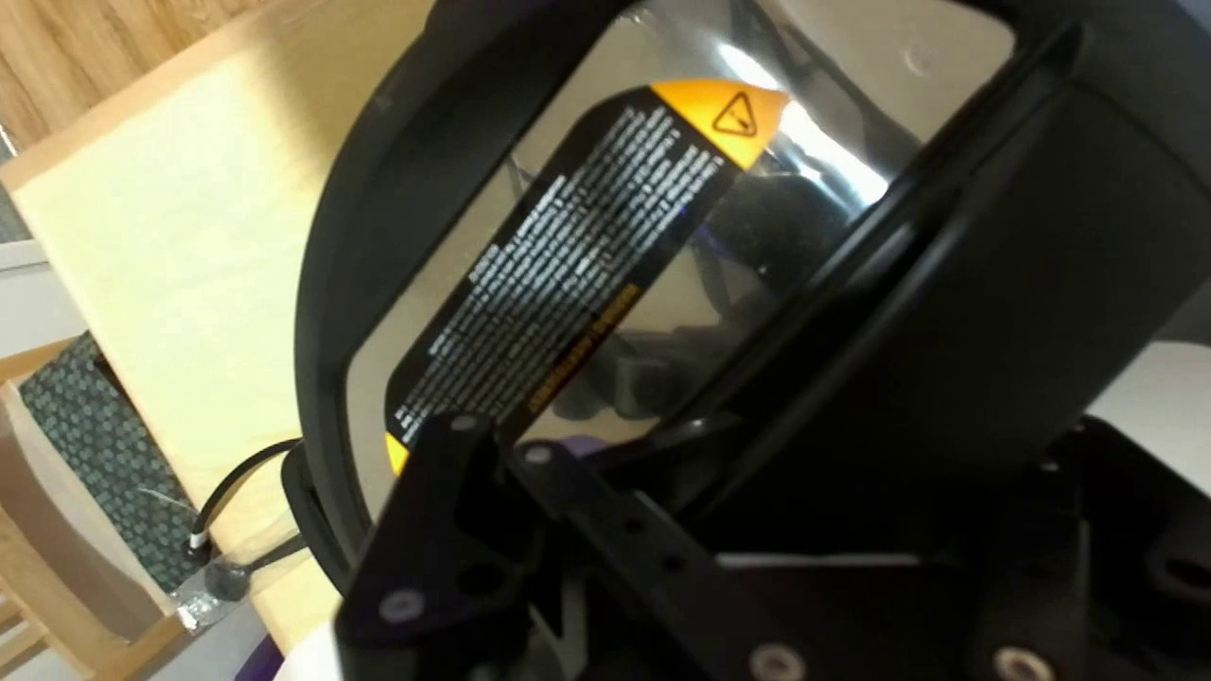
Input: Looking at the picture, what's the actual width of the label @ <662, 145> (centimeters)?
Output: 3.5 cm
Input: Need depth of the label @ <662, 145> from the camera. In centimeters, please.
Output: 15.0 cm
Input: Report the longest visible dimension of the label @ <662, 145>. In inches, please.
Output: 4.9 in
